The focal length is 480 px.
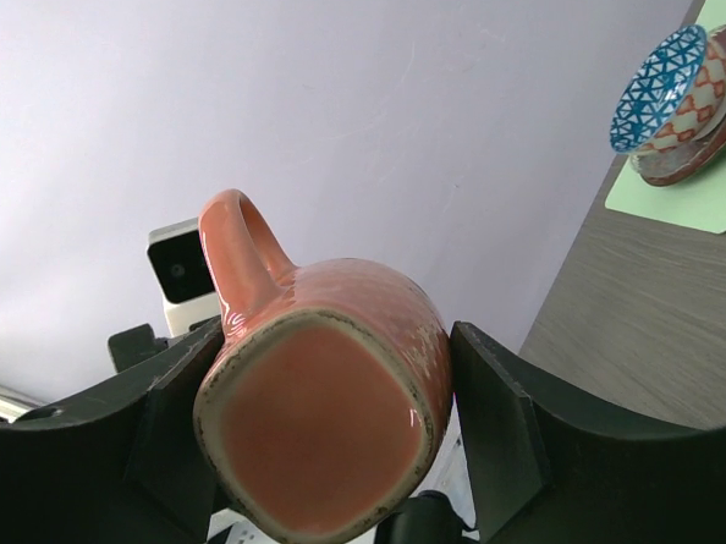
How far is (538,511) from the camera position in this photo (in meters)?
0.08

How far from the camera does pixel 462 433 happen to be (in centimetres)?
12.9

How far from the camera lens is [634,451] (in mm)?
51

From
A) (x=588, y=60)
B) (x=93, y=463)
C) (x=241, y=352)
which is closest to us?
(x=93, y=463)

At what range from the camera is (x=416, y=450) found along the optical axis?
0.302 ft

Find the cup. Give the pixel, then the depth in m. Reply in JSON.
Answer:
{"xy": [323, 434], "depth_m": 0.092}

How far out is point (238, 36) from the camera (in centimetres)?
64.4

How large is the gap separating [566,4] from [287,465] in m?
0.70

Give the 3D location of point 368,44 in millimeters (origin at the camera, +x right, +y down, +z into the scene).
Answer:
(7, -303, 636)

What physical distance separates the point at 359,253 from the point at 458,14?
343 millimetres

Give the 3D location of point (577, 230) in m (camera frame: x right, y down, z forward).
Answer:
(0.297, -0.058, 0.665)

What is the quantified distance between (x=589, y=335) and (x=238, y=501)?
500 mm

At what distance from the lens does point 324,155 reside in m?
0.67

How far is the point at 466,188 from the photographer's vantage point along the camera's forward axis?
66.4cm

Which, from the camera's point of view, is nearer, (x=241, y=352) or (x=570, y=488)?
(x=570, y=488)

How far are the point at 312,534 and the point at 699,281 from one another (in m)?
0.41

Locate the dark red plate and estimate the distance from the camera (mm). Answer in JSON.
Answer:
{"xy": [696, 166], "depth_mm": 419}

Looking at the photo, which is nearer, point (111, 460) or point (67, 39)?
point (111, 460)

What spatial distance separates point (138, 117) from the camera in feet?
2.21
